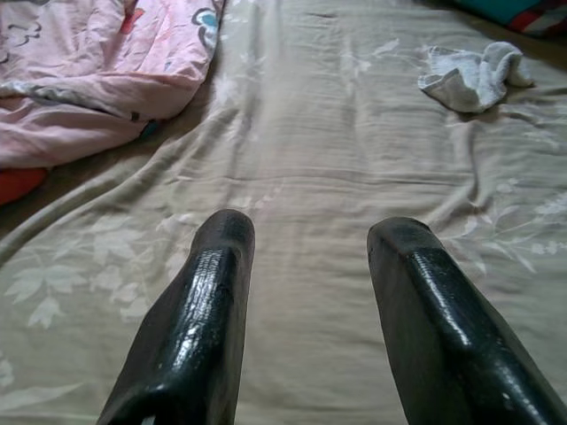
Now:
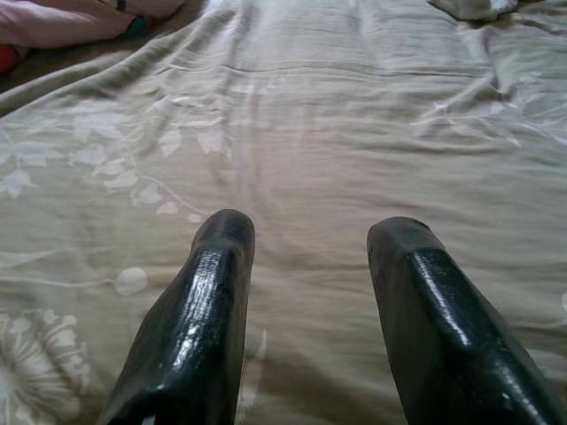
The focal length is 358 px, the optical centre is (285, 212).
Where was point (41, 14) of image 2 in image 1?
[65, 138]
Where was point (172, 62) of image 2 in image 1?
[179, 173]
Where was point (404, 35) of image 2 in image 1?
[394, 133]
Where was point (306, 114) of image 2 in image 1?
[295, 234]
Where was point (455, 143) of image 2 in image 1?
hidden
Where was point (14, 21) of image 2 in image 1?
[43, 150]
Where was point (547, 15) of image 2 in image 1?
[535, 104]
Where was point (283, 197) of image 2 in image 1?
[268, 330]
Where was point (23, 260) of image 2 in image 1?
[54, 396]
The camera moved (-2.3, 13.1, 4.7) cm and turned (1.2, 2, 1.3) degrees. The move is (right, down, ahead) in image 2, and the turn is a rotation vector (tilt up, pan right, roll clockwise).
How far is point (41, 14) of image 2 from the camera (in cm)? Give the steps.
Match in image 1: (65, 138)
Lens distortion: small
With the camera's turn undone = (65, 138) rotated by (-1.2, -2, -1.3) degrees = (47, 149)
Disparity in y = 149 - 14 = 135 px
Pixels from centre = 149 - 212 = -63 px
Depth = (focal length · move down - pixels from centre · move ahead) / disparity = (358 · 13.1 - (-63) · 4.7) / 135 = (4689.8 - (-296.1)) / 135 = 4985.9 / 135 = 36.9 cm
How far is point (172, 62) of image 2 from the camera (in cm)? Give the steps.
Match in image 1: (179, 173)
Lens distortion: small
With the camera's turn undone = (179, 173) rotated by (-1.2, -2, -1.3) degrees = (165, 183)
Disparity in y = 183 - 62 = 121 px
Pixels from centre = 183 - 212 = -29 px
Depth = (focal length · move down - pixels from centre · move ahead) / disparity = (358 · 13.1 - (-29) · 4.7) / 121 = (4689.8 - (-136.3)) / 121 = 4826.1 / 121 = 39.9 cm
